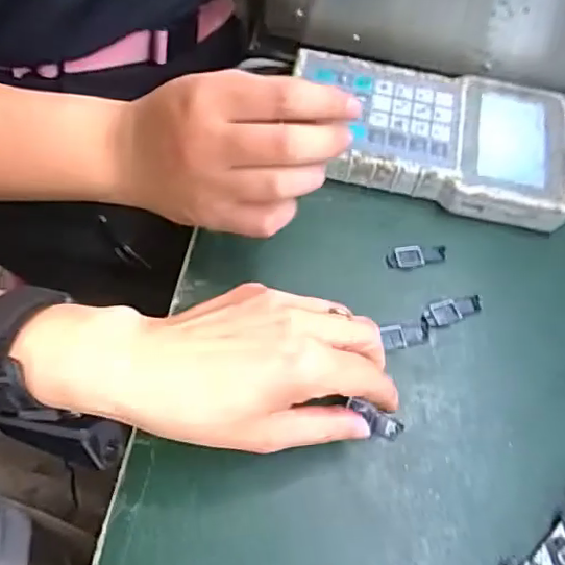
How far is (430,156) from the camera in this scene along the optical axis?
40.9 centimetres

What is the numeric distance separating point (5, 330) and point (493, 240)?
30.9 centimetres

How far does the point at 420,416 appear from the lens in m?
0.352

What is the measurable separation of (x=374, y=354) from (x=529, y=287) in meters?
0.147

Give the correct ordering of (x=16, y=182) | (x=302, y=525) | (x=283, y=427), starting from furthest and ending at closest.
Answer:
(x=16, y=182)
(x=302, y=525)
(x=283, y=427)

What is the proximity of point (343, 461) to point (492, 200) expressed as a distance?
199 mm

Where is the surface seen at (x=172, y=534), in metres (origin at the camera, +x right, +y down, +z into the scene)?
(-0.057, 0.131, 0.314)

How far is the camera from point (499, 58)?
17.65 inches

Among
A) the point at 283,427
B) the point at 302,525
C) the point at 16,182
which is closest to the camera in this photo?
the point at 283,427

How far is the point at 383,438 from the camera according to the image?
0.344 metres

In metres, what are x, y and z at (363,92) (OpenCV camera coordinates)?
(0.058, -0.137, 0.434)

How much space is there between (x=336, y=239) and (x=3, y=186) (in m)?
0.218

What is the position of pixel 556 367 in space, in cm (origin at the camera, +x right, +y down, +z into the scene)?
(16.7, 5.2, 36.8)

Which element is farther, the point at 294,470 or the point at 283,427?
the point at 294,470

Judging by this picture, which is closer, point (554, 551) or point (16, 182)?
point (554, 551)

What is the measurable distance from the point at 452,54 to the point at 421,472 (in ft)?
0.993

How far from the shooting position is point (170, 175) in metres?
0.347

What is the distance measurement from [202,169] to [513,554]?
10.42 inches

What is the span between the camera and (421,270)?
39.7cm

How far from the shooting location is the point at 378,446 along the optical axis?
0.342m

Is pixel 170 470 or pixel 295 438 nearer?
pixel 295 438

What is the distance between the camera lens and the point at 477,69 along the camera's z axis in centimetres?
44.9

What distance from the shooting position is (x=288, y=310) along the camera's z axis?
28.3cm
